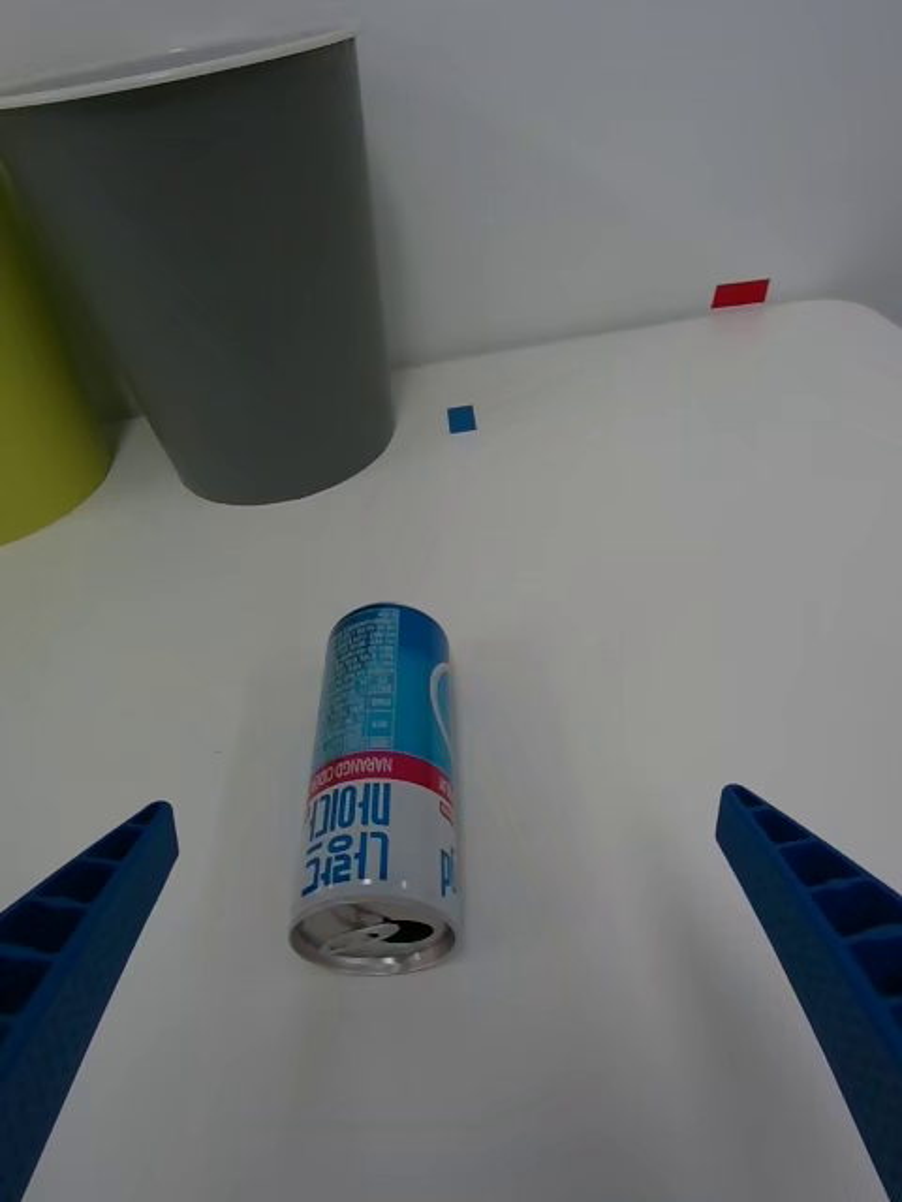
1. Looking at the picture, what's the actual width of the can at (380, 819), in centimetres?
4.9 cm.
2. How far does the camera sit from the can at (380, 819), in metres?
0.231 m.
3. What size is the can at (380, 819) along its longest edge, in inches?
5.4 in.
